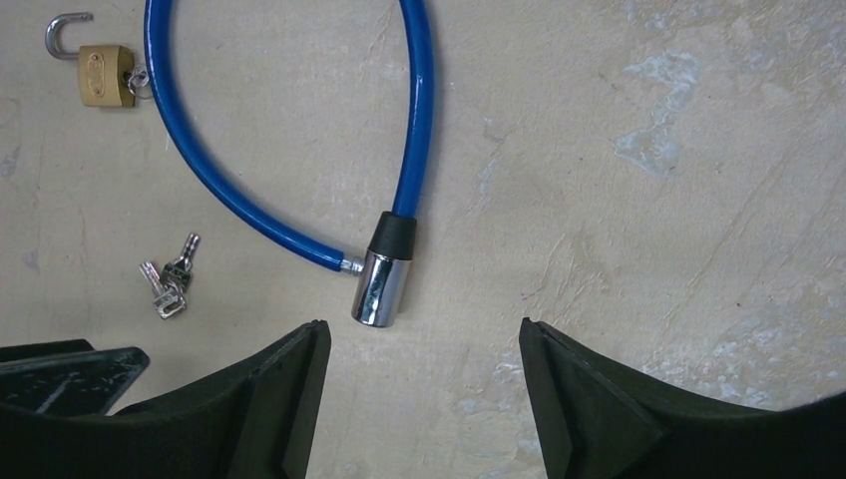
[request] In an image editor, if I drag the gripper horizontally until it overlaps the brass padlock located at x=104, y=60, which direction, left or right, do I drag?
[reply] left
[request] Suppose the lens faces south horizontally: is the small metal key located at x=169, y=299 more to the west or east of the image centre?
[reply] east
